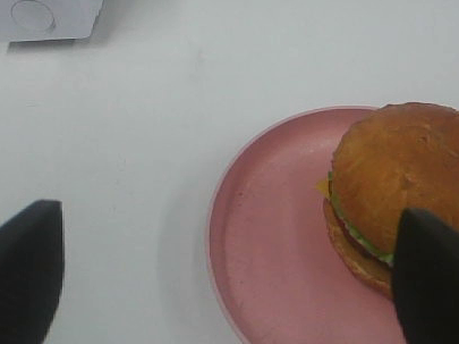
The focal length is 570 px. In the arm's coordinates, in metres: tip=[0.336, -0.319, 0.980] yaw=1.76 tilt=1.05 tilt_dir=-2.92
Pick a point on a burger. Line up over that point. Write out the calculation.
Burger: at (422, 191)
Going straight down, the gripper lands: below the image
Error right in the image: about 0.095 m
Error up in the image: about 0.099 m
Image right, in the arm's axes = (cos(yaw), sin(yaw)) = (cos(1.76), sin(1.76)) = (-0.188, 0.982)
Image up, in the arm's axes = (-sin(yaw), cos(yaw)) = (-0.982, -0.188)
Move = error right * image right + error up * image up = 0.095 * (-0.188, 0.982) + 0.099 * (-0.982, -0.188) = (-0.115, 0.075) m
Target = tip + move = (0.336, -0.319) + (-0.115, 0.075) = (0.221, -0.244) m
Distance to move = sqrt((-0.115)^2 + 0.075^2) = 0.137 m
Lined up before moving (within 0.02 m)? 0.137 >= 0.02, so no
